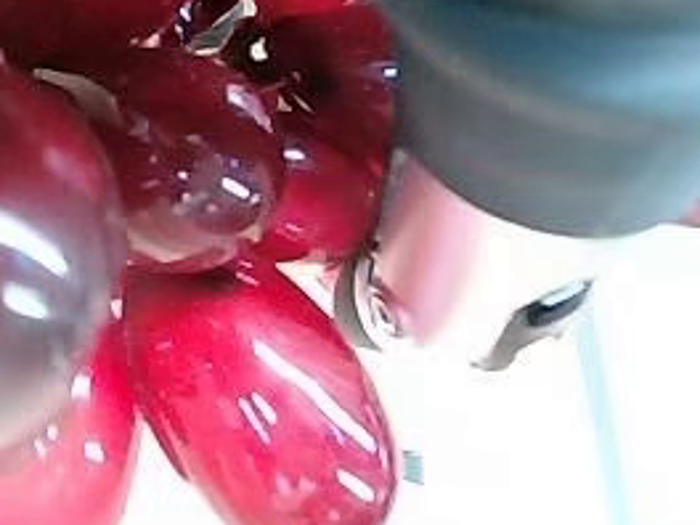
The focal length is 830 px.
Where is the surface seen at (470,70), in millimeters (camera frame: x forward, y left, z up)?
(64, -9, 14)

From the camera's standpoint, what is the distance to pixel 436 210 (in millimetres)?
78

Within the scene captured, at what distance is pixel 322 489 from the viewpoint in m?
0.087

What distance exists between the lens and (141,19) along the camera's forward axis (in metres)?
0.076

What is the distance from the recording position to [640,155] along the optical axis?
0.067m

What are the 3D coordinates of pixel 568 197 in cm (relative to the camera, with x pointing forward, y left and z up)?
(7.1, -1.7, 0.5)

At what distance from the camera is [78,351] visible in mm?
62

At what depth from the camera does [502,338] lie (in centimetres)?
8.9

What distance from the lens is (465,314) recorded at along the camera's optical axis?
0.085 m

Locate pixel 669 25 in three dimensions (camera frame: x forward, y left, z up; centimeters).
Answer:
(6.0, -2.1, 1.6)

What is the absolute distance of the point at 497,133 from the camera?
0.223 ft

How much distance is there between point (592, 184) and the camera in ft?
0.228
